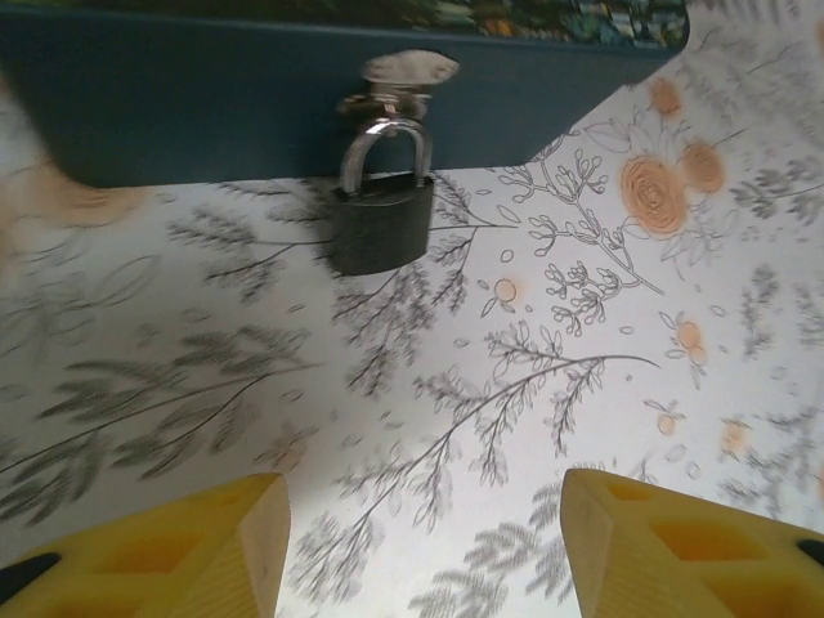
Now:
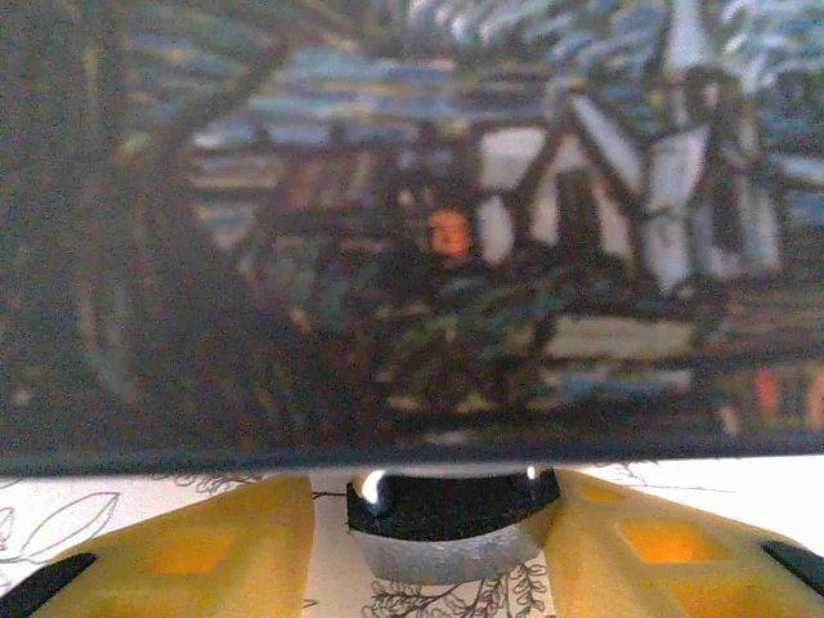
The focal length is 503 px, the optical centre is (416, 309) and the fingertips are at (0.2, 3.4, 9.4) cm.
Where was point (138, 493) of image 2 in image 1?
[173, 256]
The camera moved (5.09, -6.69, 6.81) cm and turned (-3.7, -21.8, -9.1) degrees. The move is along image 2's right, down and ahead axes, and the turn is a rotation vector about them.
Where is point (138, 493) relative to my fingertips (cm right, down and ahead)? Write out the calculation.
Match in image 1: (173, 256)
Lens distortion: small
With the camera's turn undone = (173, 256) rotated by (3.7, 21.8, 9.1) degrees = (392, 209)
Disparity in y = 209 − 493 = -284 px
Pixels from centre = 209 − 309 = -100 px
Depth = (focal length × move down − pixels from centre × move ahead) ÷ disparity = (503 × (-6.69) − (-100) × 6.81) ÷ (-284) = (-3365.07 − (-681)) ÷ (-284) = -2684.07 ÷ (-284) = 9.5 cm
Right of the camera = (x − centre x) × depth ÷ focal length = (138 − 416) × 9.5 ÷ 503 = -5.3 cm
Down from the camera = (y − centre y) × depth ÷ focal length = (493 − 309) × 9.5 ÷ 503 = 3.5 cm
Offset = (right, down, depth) − fingertips = (-5.3, 3.5, 9.5) − (0.2, 3.4, 9.4) = (-5.5, 0.1, 0.1) cm
Between the fingers? no
